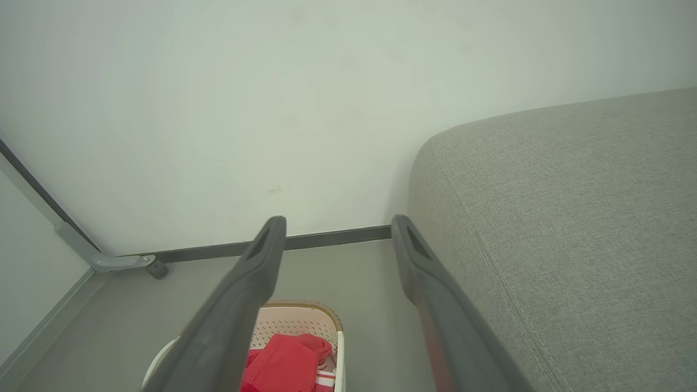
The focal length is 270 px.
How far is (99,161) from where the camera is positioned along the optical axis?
0.634 meters

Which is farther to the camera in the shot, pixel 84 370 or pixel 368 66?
pixel 84 370

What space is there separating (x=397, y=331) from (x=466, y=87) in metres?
0.492

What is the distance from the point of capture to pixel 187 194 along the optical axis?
0.686 metres

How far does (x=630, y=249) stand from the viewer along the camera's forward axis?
0.633ft

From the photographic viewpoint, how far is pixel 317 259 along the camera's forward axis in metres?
0.738

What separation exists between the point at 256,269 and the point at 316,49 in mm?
495

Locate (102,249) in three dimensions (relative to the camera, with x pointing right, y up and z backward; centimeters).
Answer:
(-80.6, -10.3, -83.3)

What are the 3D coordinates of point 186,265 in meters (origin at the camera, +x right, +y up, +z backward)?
(-0.517, -0.150, -0.831)

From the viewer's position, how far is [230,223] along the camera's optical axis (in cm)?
74.1

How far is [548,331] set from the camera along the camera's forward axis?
0.184m

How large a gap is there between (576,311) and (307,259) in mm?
632

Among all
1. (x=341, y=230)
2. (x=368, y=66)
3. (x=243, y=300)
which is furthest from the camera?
(x=341, y=230)

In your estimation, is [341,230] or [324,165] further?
[341,230]

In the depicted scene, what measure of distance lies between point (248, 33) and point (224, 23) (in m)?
0.045

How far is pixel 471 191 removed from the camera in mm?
317

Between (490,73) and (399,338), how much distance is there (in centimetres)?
52.7

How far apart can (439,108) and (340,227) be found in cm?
38.2

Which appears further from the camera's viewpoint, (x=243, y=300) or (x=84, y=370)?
(x=84, y=370)

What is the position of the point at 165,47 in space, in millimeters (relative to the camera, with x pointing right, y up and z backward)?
(-343, 318, -474)

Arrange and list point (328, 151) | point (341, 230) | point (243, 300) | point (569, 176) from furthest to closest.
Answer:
point (341, 230)
point (328, 151)
point (569, 176)
point (243, 300)

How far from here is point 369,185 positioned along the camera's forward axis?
63.9 centimetres

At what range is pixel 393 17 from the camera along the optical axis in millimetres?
425
